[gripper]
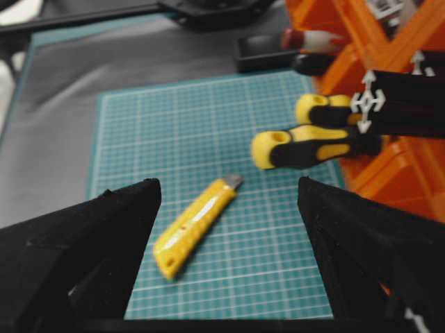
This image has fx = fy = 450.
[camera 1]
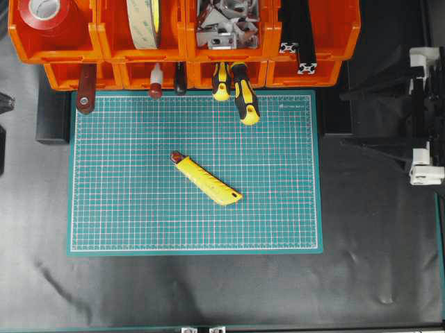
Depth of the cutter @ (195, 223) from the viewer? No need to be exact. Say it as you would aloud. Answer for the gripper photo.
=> Forty-six centimetres
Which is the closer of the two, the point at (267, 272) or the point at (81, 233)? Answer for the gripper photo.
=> The point at (81, 233)
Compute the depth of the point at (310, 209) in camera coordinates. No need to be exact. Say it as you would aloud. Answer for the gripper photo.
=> Fourteen centimetres
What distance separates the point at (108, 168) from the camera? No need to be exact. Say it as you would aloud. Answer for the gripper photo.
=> Fifty-three centimetres
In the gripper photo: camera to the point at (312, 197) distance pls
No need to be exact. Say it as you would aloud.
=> Fourteen centimetres
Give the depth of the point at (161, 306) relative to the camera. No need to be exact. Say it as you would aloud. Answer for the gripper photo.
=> Forty-two centimetres
